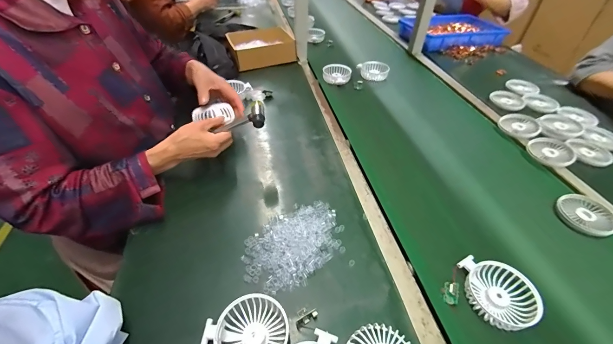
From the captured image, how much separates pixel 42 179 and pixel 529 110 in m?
1.094

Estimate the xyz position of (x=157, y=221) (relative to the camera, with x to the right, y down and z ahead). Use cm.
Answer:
(-26.7, 8.9, 50.3)

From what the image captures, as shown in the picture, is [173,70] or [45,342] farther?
[173,70]

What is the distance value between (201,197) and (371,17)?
1410mm

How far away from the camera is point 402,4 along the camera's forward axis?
160.4 cm

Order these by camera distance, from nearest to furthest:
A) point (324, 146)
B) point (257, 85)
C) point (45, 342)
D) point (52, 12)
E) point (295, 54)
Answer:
point (45, 342), point (52, 12), point (324, 146), point (257, 85), point (295, 54)

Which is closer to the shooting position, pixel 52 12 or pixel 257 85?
pixel 52 12

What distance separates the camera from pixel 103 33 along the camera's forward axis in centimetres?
52.8

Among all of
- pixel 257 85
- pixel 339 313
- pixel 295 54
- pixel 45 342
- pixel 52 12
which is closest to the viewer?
pixel 45 342

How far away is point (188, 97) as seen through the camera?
82.2cm

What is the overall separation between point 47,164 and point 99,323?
0.272 metres

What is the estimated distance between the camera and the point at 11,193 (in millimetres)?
413

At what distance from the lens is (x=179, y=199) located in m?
0.544

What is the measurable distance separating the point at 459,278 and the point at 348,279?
0.171 m

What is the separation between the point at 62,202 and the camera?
436 millimetres

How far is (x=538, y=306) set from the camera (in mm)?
385

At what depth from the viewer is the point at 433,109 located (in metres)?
0.882

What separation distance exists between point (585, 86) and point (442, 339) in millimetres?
928

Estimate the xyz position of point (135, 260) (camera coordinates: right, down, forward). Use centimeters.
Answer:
(-27.5, 14.2, 45.1)

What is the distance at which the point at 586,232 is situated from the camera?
0.505 metres

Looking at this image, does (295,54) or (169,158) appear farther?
(295,54)

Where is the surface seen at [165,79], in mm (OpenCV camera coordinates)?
(-370, -242, 736)

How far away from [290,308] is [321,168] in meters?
0.291
